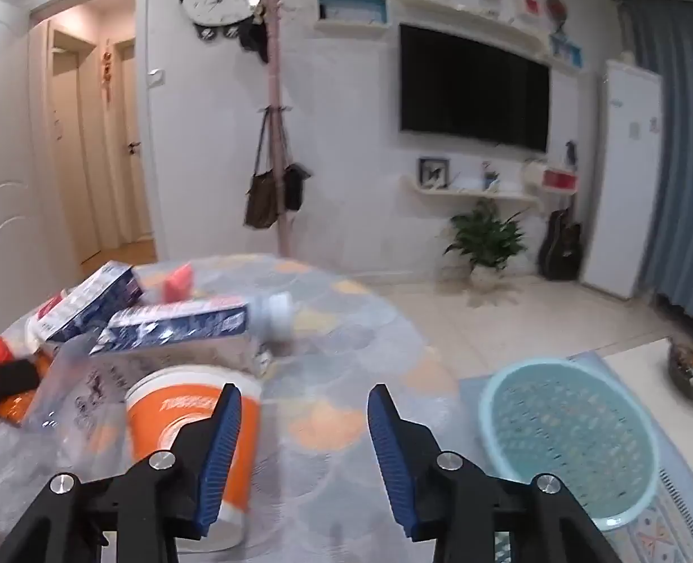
Query: Pixel (x=385, y=533) is how far from the camera?
Result: 0.16m
Query: Find out if pixel (x=353, y=171) is farther than 0.73m from the camera
True or false?
Result: True
Query: Which lies at the greater depth: pixel (x=270, y=557) or pixel (x=328, y=61)?
Result: Pixel (x=328, y=61)
